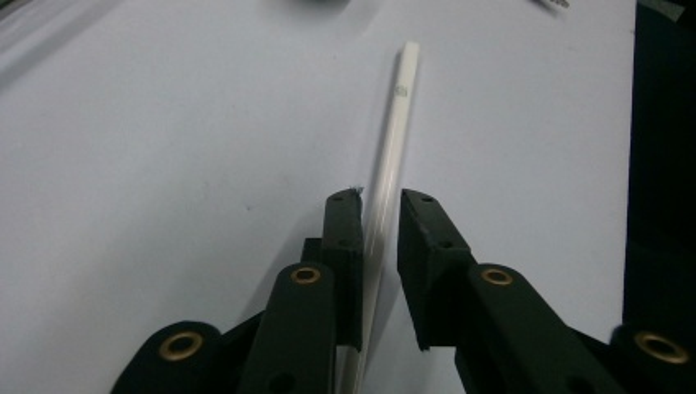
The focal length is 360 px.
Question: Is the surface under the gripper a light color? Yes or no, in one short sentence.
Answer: Yes, the surface is light colored.

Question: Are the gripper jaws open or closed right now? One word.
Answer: Open

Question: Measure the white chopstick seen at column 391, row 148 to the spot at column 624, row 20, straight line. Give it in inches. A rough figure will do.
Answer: My estimate is 7 inches.

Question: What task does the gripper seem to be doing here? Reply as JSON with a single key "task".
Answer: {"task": "picking up a thin white stick"}

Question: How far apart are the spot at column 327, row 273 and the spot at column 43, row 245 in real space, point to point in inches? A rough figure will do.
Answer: Around 4 inches.

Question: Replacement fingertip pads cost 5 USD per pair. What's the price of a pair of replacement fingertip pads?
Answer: A pair costs 5 USD.

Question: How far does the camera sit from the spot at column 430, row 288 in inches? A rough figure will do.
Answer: Looks like 3 inches.

